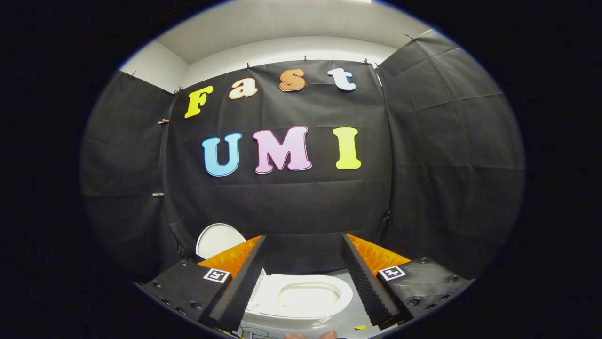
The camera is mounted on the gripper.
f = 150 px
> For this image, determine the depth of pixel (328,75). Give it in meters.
About 0.954m.
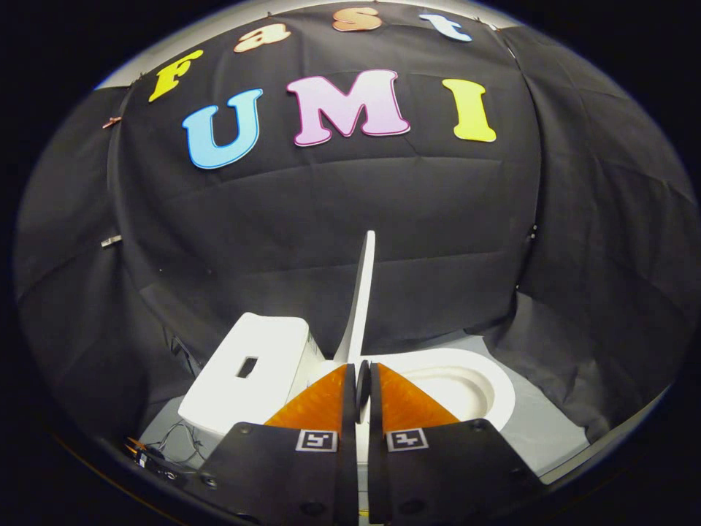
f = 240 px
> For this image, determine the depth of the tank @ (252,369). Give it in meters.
About 0.426m.
